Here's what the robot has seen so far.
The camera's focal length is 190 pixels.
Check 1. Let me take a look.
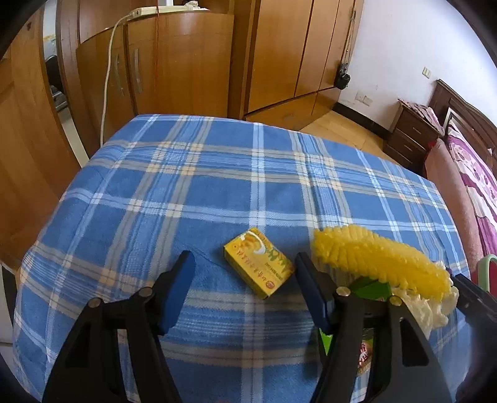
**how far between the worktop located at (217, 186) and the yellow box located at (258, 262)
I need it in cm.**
8.2

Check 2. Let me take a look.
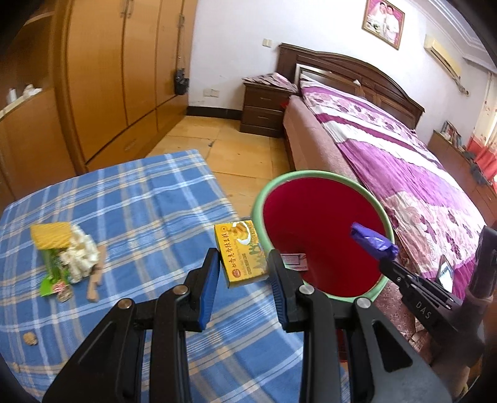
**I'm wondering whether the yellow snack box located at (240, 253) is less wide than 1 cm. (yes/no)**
no

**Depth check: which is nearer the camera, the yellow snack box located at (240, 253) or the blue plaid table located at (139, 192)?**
yellow snack box

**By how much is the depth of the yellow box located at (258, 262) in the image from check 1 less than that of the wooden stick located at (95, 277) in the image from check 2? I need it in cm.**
5.1

